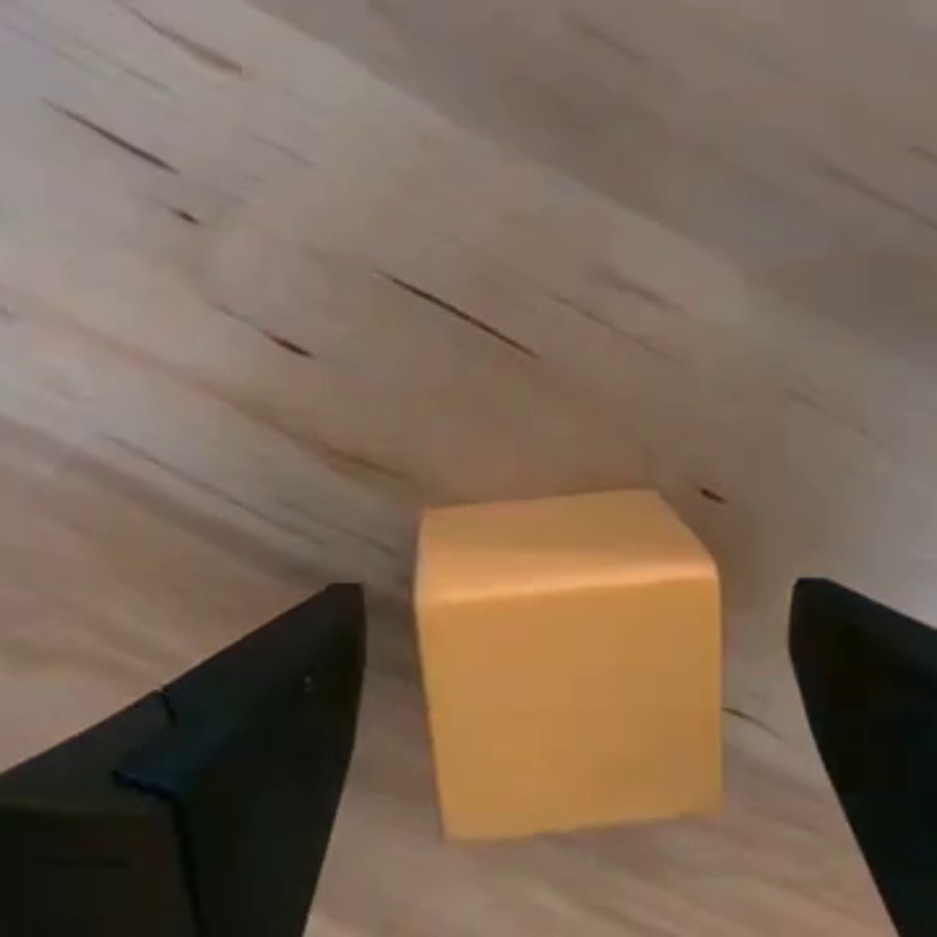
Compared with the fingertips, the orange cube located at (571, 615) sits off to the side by 4 mm left.
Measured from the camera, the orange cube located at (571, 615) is 87 mm away.
